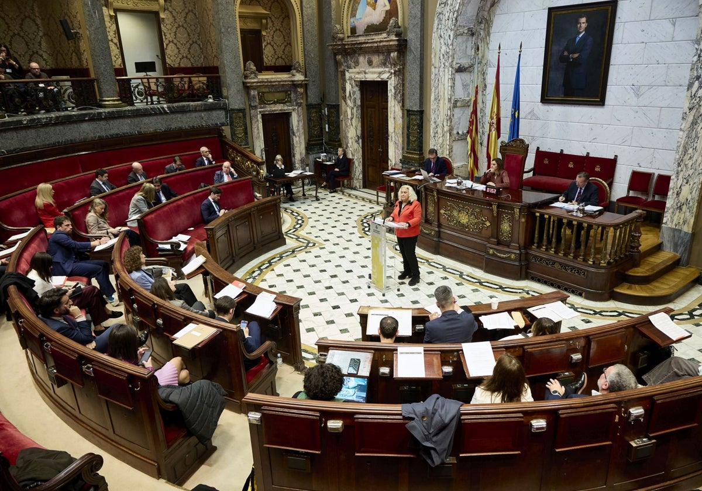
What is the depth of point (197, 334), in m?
3.848
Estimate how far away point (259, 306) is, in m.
4.605
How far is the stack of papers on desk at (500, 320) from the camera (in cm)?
409.8
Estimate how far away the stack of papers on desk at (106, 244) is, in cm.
651.4
